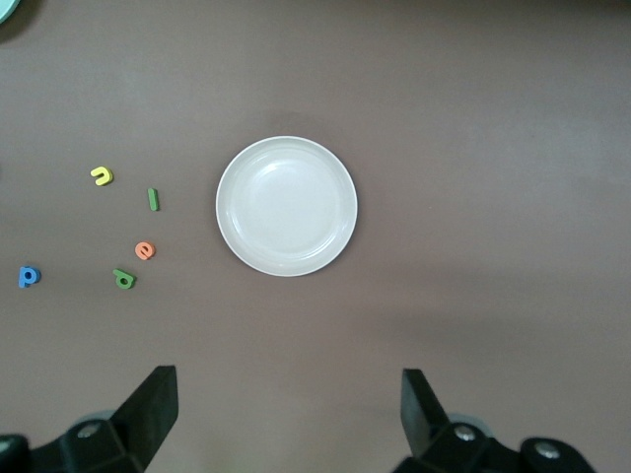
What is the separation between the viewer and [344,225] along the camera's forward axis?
547mm

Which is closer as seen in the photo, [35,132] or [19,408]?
[35,132]

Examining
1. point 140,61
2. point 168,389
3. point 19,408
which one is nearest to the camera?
point 168,389

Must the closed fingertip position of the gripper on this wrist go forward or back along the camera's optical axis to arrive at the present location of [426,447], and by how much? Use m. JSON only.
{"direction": "back", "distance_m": 0.054}

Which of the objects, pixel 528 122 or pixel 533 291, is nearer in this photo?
pixel 528 122

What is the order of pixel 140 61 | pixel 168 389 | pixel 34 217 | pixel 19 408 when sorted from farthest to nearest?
pixel 19 408 → pixel 34 217 → pixel 140 61 → pixel 168 389

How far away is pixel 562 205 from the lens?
55.9 cm

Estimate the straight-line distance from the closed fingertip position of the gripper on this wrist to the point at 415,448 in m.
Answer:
0.06

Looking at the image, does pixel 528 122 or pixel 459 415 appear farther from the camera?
pixel 459 415

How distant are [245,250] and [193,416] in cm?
29.8

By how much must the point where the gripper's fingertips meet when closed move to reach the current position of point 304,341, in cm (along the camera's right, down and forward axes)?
(-1.1, 10.2, 43.3)

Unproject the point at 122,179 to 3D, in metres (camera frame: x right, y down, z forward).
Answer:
(-0.285, -0.085, 0.554)

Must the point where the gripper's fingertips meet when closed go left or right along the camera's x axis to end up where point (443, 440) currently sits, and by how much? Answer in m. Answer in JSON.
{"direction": "right", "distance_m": 0.044}

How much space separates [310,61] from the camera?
1.724 feet

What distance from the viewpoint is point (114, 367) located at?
1.990 feet

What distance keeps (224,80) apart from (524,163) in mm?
443

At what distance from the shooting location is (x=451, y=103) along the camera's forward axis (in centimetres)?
53.5

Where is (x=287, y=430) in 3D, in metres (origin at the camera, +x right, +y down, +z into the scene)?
(-0.050, 0.316, 0.623)

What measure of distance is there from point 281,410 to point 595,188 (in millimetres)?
589

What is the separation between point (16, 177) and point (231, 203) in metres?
0.32

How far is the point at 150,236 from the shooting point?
0.57 metres

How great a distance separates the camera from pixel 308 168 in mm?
543

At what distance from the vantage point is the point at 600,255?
571mm

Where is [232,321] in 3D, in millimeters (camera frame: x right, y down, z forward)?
(-133, 130, 592)

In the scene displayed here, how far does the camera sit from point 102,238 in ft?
1.87

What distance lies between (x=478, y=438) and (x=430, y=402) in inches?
0.78

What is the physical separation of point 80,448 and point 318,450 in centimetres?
61.6
